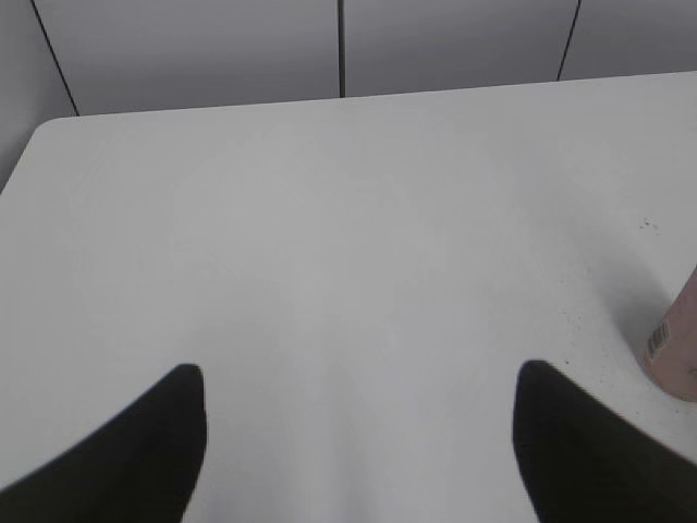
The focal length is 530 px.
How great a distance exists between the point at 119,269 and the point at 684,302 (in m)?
0.453

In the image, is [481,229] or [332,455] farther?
[481,229]

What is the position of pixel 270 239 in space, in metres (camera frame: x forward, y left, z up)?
(0.517, 0.075, 0.004)

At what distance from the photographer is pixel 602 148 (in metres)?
0.618

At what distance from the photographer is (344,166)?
0.601m

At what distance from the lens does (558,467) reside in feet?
0.316

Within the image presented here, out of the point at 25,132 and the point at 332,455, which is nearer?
the point at 332,455

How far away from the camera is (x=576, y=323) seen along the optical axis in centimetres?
44.1

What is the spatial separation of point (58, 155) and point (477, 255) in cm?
48.5

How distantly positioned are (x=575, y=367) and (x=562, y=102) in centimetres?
40.6

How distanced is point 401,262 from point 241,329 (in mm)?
156

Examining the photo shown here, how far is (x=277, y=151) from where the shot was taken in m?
0.623

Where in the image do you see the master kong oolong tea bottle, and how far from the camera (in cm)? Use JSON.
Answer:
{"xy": [677, 349], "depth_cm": 37.5}

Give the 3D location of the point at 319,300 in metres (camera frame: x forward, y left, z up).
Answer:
(0.461, 0.025, -0.049)

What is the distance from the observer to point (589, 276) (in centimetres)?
47.8

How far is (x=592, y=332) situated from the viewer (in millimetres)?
434

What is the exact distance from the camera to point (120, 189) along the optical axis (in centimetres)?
57.7

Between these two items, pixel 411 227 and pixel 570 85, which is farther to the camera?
pixel 570 85
